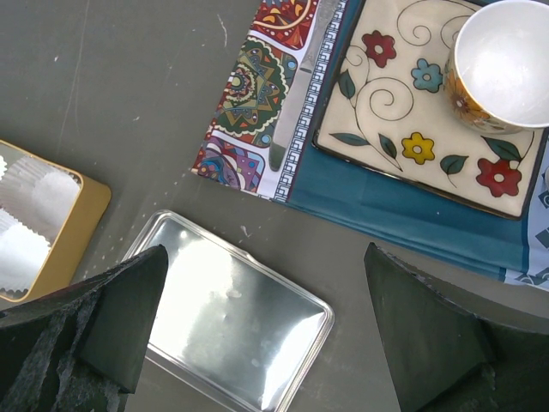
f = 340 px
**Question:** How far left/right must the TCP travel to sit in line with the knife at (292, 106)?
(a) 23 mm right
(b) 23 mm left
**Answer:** (a)

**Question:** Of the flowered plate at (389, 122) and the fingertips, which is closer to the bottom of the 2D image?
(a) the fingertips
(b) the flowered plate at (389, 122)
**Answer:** (a)

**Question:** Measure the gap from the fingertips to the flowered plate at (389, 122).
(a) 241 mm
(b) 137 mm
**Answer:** (a)

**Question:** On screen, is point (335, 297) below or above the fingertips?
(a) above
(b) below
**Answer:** (b)

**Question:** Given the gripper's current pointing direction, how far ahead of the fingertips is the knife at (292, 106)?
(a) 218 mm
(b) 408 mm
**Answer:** (a)

